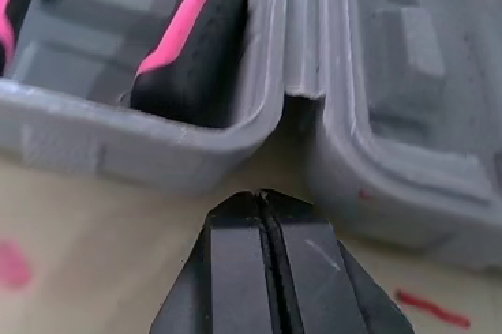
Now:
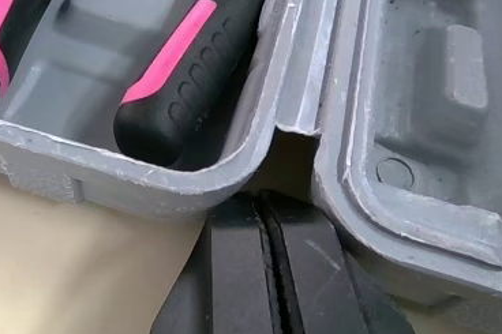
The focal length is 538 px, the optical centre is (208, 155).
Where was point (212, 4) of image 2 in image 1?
moved
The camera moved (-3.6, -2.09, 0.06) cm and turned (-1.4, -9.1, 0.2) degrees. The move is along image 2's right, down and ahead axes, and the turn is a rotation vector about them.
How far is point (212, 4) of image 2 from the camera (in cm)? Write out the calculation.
Same point in image 1: it moved, so can't triangulate
Estimated depth ≈ 9.9 cm
